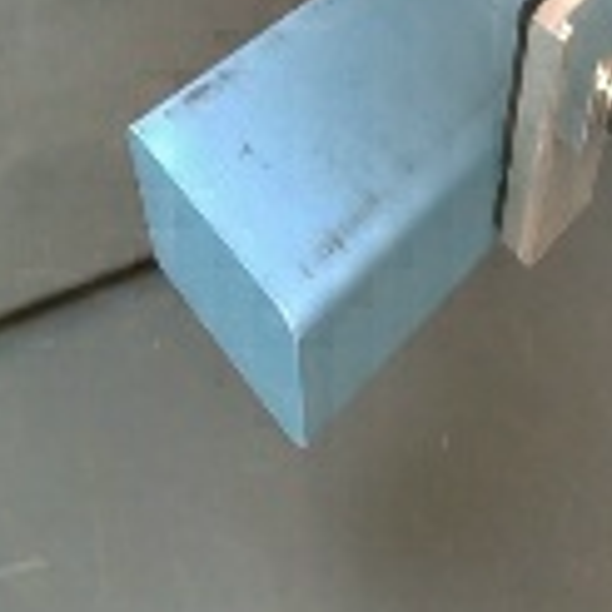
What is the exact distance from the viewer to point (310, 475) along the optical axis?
0.802 ft

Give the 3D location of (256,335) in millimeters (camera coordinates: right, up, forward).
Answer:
(-7, -3, 125)

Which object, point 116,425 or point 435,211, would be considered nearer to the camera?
point 435,211

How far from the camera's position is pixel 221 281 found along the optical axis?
0.128 m

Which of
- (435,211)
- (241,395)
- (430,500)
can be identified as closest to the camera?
(435,211)

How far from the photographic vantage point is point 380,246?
4.69 inches

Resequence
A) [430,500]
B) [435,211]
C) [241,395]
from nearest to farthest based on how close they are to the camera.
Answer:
[435,211], [430,500], [241,395]

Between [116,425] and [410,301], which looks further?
[116,425]

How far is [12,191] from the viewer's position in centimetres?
27.4

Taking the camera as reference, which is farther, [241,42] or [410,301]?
[241,42]

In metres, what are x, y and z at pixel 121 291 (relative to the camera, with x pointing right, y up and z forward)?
(-0.065, 0.004, 0.287)

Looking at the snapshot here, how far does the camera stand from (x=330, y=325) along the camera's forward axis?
117mm

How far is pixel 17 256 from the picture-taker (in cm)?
27.7

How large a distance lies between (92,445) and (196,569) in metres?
0.050

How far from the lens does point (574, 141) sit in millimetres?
120

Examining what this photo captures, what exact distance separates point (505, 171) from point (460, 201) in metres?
0.010

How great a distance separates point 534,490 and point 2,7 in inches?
8.15

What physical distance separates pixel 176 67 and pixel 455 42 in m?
0.157

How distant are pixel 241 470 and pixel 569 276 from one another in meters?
0.123

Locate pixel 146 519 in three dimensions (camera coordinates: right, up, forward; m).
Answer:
(-0.047, -0.049, 0.245)

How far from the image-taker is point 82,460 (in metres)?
0.258

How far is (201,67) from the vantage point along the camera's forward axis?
0.907ft

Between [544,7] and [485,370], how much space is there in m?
0.154
